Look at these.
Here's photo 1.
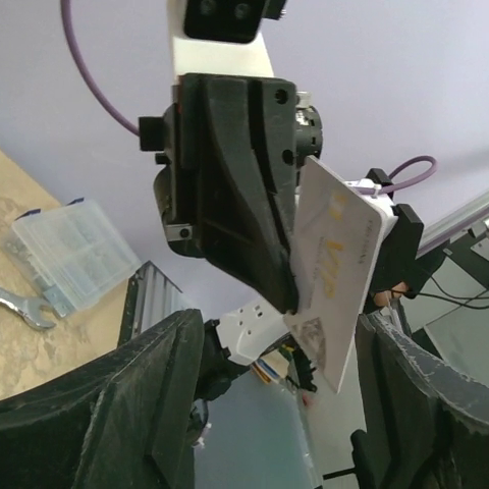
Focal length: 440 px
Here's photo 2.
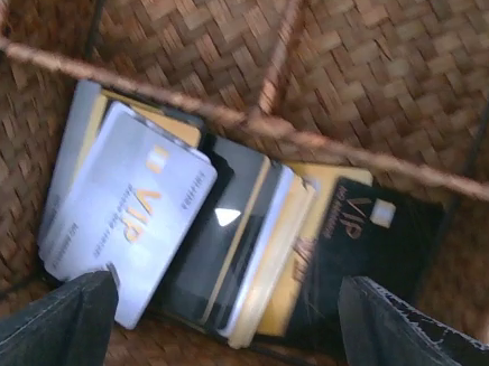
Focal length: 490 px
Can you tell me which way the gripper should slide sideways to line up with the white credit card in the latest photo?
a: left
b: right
a

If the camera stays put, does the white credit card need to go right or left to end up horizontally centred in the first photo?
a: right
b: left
b

